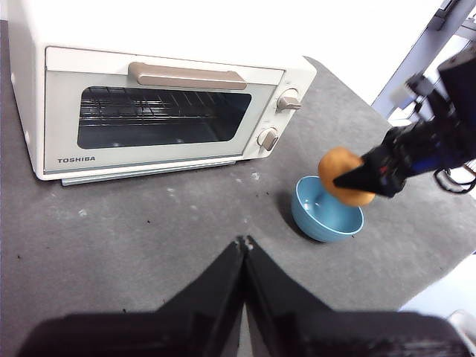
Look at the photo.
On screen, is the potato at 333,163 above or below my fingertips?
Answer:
Above.
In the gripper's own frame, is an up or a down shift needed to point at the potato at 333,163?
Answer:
Down.
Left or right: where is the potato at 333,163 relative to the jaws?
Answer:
Right.
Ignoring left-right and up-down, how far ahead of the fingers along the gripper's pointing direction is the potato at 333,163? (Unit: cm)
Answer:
Approx. 35.7 cm.
